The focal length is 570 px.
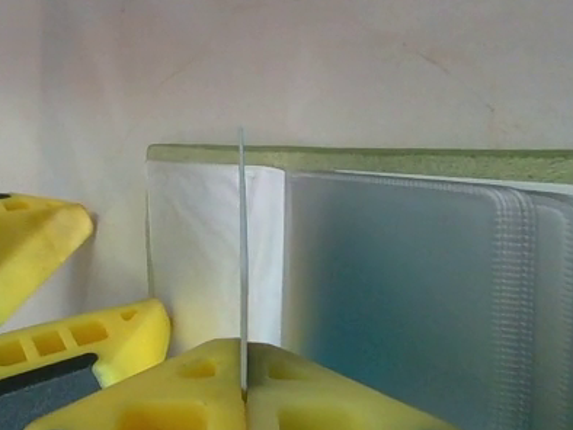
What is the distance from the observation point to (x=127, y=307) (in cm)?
17.9

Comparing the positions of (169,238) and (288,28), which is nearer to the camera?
(288,28)

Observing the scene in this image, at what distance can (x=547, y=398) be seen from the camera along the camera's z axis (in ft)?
0.350

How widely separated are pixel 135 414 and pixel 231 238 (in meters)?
0.104

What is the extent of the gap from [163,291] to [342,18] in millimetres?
119

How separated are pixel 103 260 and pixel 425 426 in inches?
7.94

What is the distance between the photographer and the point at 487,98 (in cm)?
11.2

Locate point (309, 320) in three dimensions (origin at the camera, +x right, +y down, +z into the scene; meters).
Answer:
(0.005, 0.027, 0.152)

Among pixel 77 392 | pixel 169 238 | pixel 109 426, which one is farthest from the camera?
pixel 169 238

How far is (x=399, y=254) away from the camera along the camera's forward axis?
0.423 ft

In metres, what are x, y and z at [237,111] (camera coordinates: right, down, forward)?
(-0.015, -0.031, 0.170)

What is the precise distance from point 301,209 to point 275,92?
0.034 metres

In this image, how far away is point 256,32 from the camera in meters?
0.161

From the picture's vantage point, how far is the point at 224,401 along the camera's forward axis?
7.3 cm

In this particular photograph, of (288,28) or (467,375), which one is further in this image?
(288,28)

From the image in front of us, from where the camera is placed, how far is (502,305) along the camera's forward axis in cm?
11.1

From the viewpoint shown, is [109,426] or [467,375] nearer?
[109,426]

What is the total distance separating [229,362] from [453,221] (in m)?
0.057

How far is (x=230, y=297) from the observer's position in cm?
17.7

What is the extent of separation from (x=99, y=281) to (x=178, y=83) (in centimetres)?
10.5

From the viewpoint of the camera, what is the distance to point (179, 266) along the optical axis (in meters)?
0.199

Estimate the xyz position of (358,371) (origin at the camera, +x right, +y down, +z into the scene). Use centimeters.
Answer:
(1.7, 3.7, 14.1)

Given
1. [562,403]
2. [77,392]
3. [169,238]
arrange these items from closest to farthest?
[562,403]
[77,392]
[169,238]
